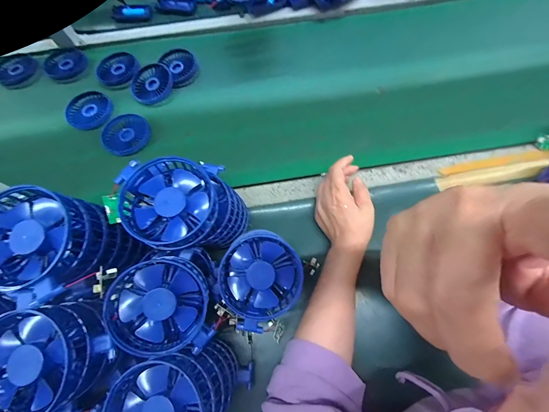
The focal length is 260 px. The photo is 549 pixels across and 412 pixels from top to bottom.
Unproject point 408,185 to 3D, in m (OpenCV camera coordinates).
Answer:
(0.223, -0.034, 0.438)

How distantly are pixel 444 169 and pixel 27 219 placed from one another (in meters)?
0.549

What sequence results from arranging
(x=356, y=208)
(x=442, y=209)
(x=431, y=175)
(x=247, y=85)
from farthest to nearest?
(x=247, y=85) → (x=431, y=175) → (x=356, y=208) → (x=442, y=209)

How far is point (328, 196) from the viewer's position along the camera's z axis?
380mm

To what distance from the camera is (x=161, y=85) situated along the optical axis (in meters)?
0.530

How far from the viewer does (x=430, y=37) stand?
1.885 ft

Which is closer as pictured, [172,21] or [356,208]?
[356,208]

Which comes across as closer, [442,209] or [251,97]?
[442,209]

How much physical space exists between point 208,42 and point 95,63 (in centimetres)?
24.3

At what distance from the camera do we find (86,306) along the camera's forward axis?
0.264 m

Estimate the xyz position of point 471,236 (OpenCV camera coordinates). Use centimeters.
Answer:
(7.6, 1.2, 10.2)

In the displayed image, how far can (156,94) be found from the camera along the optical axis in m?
0.525

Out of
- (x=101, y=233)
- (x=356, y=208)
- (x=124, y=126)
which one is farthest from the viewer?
(x=124, y=126)

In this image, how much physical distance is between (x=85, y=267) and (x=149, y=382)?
0.411 ft

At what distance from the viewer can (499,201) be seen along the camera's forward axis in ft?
0.350

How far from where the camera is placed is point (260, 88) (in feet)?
1.860

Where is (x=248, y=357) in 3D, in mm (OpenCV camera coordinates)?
(-35, 207, 358)

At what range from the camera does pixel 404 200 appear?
43.2 cm

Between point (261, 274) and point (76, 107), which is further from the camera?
point (76, 107)

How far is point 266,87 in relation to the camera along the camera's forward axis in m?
0.567

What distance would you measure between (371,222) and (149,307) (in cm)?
29.1

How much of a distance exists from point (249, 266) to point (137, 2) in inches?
26.94

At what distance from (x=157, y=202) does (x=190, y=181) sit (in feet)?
0.148
